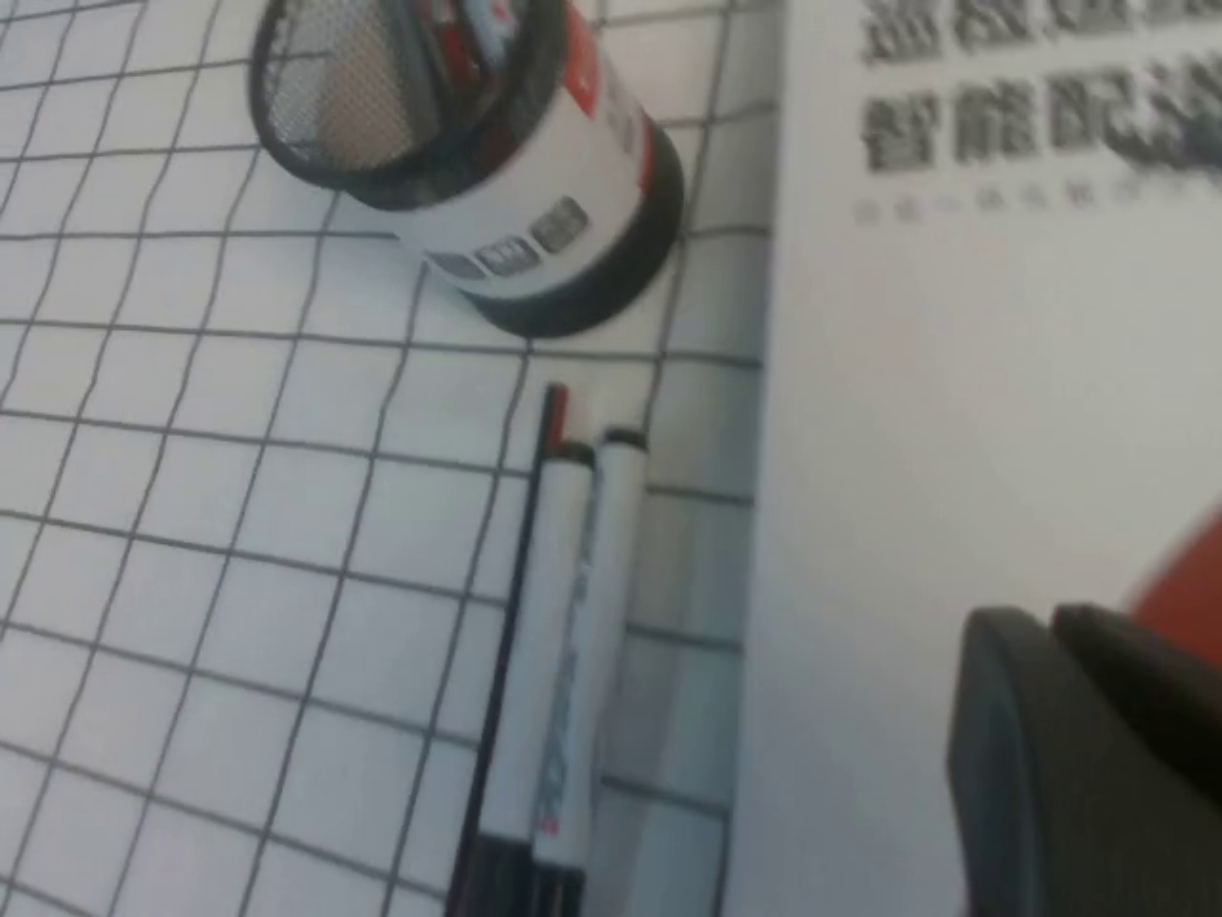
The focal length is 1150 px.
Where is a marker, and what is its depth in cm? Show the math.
Location: (604, 587)
Edges: (562, 669), (613, 678)
Span in pixels = sqrt((613 - 562)^2 + (678 - 669)^2) = 52 px
Actual span ≈ 1.4 cm
Distance from the camera = focal length * actual span / span in pixels = 1150 * 1.4 / 52 = 31.0 cm
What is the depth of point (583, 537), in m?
0.317
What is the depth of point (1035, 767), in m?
0.084
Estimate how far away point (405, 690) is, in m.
0.343
